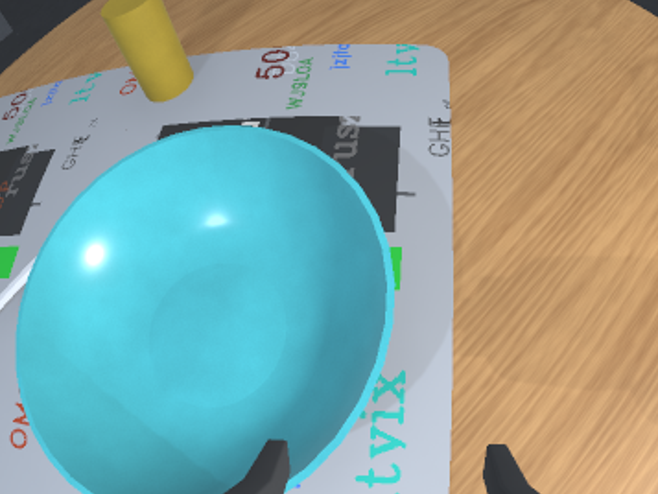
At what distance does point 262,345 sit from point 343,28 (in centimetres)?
24.6

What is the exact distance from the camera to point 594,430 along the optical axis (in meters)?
0.18

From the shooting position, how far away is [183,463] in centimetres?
18.5

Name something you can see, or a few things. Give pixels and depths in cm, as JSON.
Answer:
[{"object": "cylinder", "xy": [148, 41], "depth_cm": 27.4}, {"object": "bowl", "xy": [203, 319], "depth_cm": 23.1}]

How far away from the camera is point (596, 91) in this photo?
0.28 m

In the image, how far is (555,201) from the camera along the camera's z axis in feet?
0.79

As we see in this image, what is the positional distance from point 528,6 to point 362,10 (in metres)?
0.14

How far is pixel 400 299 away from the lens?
0.23m

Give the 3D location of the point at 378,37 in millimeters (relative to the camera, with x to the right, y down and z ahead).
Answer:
(33, -156, 324)

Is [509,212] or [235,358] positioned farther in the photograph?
[509,212]

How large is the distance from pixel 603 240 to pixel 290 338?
0.576 feet

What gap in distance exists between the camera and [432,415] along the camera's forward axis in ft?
0.65

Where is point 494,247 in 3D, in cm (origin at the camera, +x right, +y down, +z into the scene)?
(8.6, -0.1, 23.3)

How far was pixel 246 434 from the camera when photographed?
196 millimetres

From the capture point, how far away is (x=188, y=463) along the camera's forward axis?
0.18 meters

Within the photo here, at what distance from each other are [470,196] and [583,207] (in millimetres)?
66
